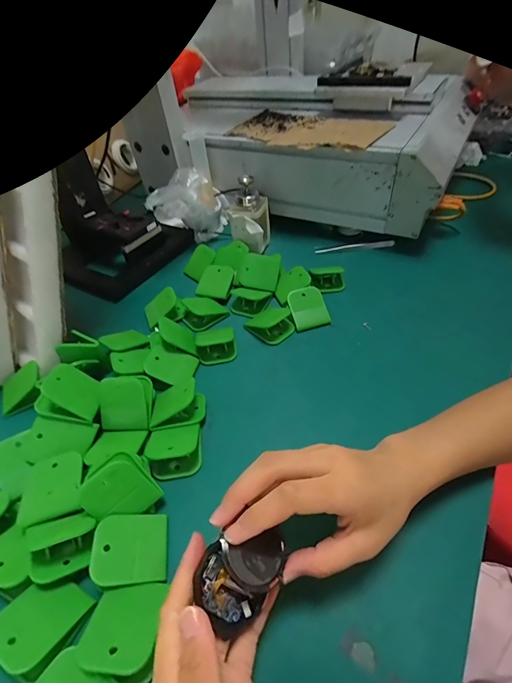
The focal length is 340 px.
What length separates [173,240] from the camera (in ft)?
1.880

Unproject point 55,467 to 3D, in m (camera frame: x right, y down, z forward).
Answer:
(-0.177, 0.112, 0.299)

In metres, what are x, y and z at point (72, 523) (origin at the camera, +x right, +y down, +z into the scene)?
(-0.145, 0.144, 0.268)

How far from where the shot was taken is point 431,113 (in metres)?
0.515

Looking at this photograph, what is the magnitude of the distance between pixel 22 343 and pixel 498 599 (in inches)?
23.10

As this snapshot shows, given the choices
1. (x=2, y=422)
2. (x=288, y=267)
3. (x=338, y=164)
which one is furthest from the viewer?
(x=288, y=267)

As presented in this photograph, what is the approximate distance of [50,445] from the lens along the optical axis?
0.318 metres

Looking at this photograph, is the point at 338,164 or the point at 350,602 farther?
the point at 338,164

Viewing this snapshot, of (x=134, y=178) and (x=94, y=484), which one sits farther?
(x=134, y=178)

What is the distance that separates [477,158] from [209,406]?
713mm

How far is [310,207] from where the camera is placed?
58.1 cm

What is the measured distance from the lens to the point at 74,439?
0.323m

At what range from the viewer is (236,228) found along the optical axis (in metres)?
0.539

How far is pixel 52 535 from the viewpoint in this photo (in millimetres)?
262

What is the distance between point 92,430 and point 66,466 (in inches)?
1.55

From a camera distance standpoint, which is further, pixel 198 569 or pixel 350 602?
pixel 350 602

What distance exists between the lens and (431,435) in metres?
0.275

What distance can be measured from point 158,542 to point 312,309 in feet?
0.995

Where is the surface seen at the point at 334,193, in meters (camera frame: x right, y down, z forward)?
(0.123, -0.232, 0.531)

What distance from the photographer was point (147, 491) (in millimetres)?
278

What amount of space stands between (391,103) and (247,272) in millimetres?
350

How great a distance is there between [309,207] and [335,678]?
1.894 feet

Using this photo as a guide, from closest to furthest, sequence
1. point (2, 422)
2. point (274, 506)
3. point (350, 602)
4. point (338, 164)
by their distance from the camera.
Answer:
point (274, 506), point (350, 602), point (2, 422), point (338, 164)
